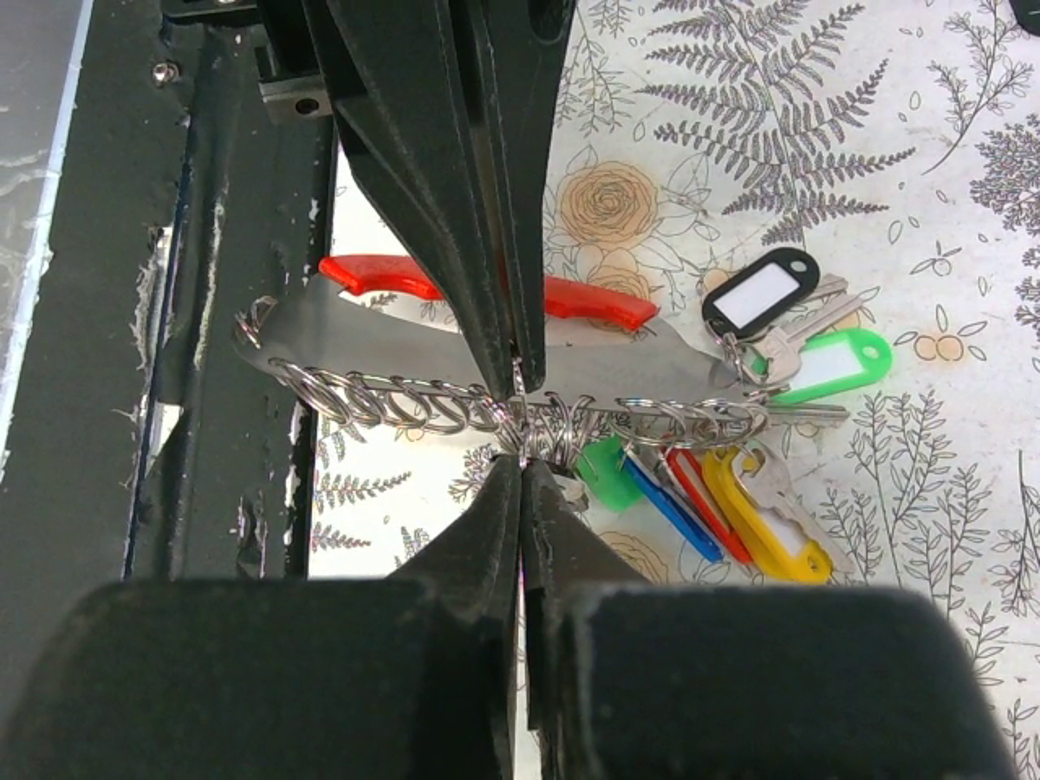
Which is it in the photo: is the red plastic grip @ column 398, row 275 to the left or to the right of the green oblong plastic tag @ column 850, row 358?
left
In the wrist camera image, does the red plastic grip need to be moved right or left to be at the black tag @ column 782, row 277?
right
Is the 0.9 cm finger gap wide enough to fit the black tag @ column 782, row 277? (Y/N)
N.
